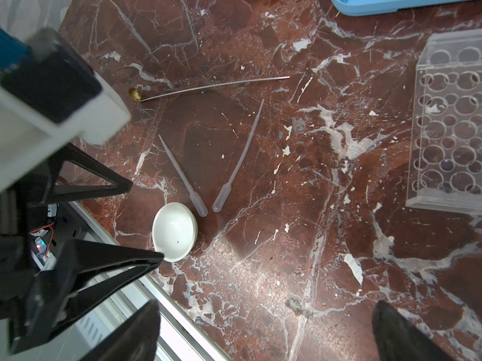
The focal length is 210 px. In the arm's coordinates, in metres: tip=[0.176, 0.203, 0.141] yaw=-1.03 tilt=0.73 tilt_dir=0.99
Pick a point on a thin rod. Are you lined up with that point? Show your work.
Thin rod: pixel (213, 85)
Where the gripper would land if lowered straight down: (308, 263)
Offset right in the image ≈ -0.115 m
Offset up in the image ≈ 0.211 m
Image right, in the arm's axes = (cos(yaw), sin(yaw)) = (cos(-1.03), sin(-1.03)) = (0.515, -0.857)
Image up, in the arm's axes = (-sin(yaw), cos(yaw)) = (0.857, 0.515)
Move = offset right · image right + offset up · image up = -0.115 · (0.515, -0.857) + 0.211 · (0.857, 0.515) = (0.122, 0.207) m
Goal = tip + move = (0.176, 0.203) + (0.122, 0.207) = (0.298, 0.410) m
Distance to move = √(0.122² + 0.207²) = 0.240 m
Lined up (within 0.02 m)? 0.240 ≥ 0.02, so no
